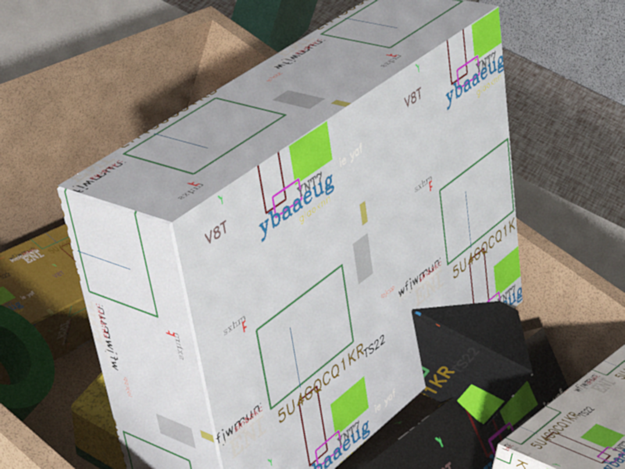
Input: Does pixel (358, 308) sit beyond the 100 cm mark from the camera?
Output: No
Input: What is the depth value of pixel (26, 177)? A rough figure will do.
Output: 78 cm
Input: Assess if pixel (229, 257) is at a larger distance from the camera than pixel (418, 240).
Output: No
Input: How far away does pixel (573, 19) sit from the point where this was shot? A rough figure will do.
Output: 239 cm
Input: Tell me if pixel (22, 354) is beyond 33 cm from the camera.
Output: Yes
